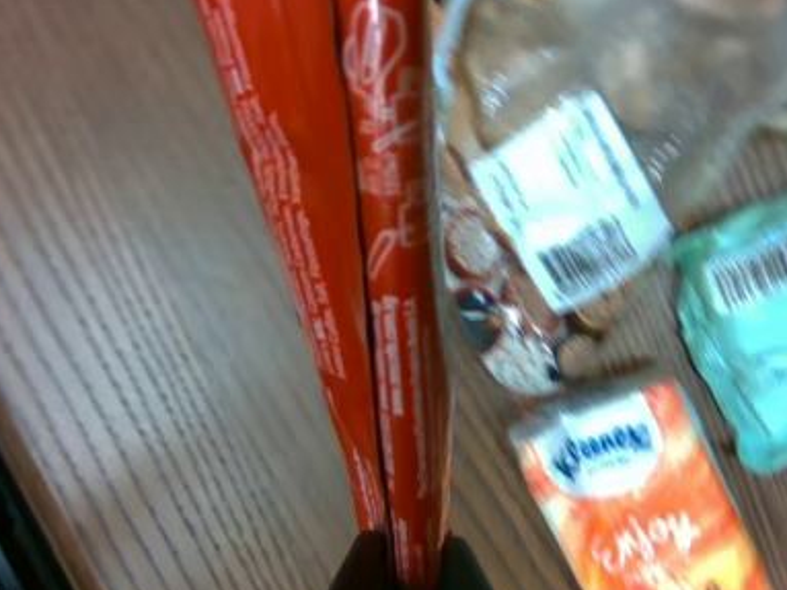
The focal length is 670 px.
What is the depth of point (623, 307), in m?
0.211
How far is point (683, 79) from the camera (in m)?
0.174
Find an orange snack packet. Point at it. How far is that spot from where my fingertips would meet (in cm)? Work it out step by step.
Where the fingertips would meet: at (420, 571), depth: about 9.5 cm
Orange snack packet: at (625, 484), depth: about 19.2 cm
Forward = object depth - fingertip depth = 19.2 - 9.5 = 9.7 cm
Right of the fingertips: about 5.9 cm
Down from the fingertips: about 1.1 cm
Total distance = sqrt(forward^2 + right^2 + down^2) = sqrt(9.7^2 + 5.9^2 + 1.1^2) = 11.4 cm
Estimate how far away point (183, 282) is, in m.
0.225
